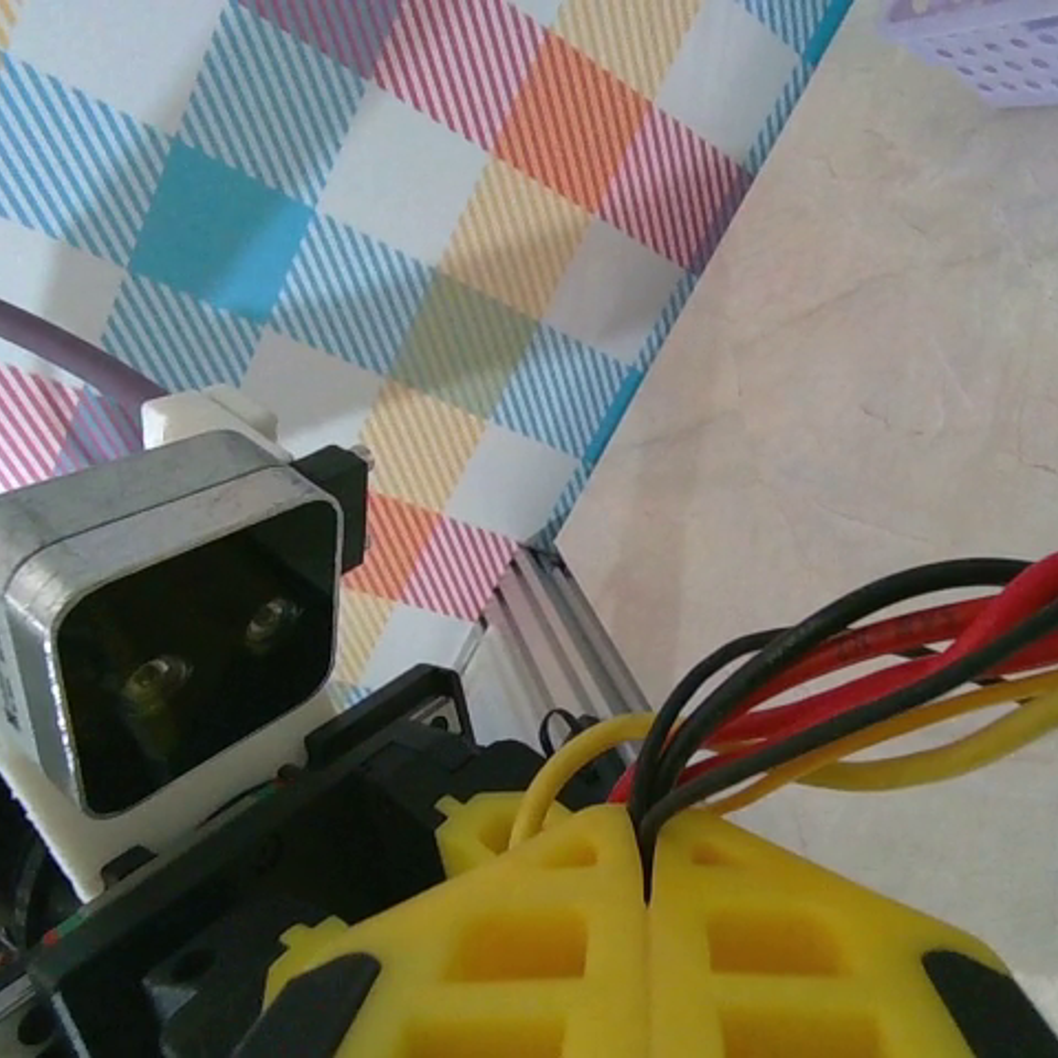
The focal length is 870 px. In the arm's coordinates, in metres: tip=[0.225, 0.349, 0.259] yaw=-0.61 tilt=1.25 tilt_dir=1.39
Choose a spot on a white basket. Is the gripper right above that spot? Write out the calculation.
White basket: at (1028, 54)
Where the gripper would land: right of the picture
Offset right in the picture ≈ 0.029 m (measured in the arm's xy plane; from this camera angle, the point appears left of the landing spot)
Offset up in the picture ≈ 0.343 m
Picture right, in the arm's axes = (cos(yaw), sin(yaw)) = (cos(-0.61), sin(-0.61)) = (0.820, -0.573)
Picture up, in the arm's axes = (-sin(yaw), cos(yaw)) = (0.573, 0.820)
Move = offset right * picture right + offset up * picture up = 0.029 * (0.820, -0.573) + 0.343 * (0.573, 0.820) = (0.220, 0.265) m
Target = tip + move = (0.225, 0.349) + (0.220, 0.265) = (0.445, 0.614) m
Length of the move = sqrt(0.220^2 + 0.265^2) = 0.344 m
Lined up (within 0.02 m)? 0.344 >= 0.02, so no
